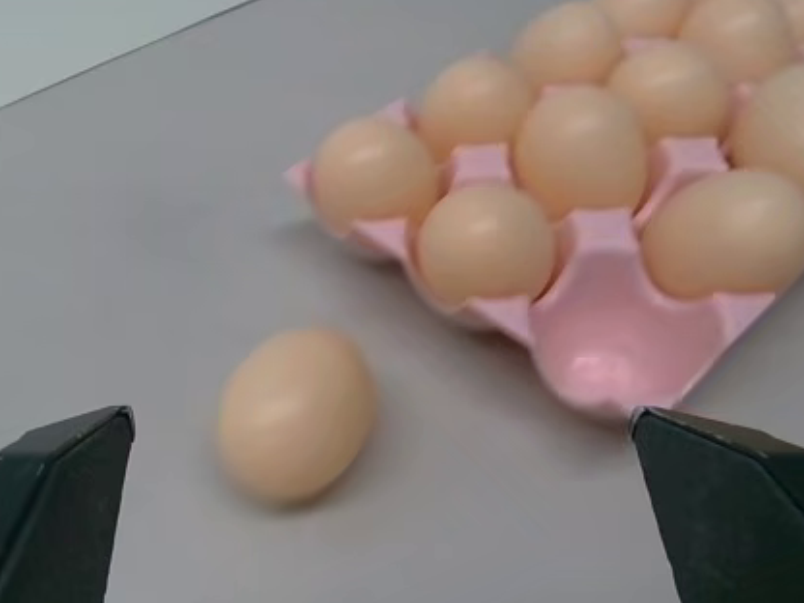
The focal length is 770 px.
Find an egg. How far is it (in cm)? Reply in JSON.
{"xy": [296, 418], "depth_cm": 17.7}
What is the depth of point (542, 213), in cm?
21.0
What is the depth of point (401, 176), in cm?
22.0
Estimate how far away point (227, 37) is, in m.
0.357
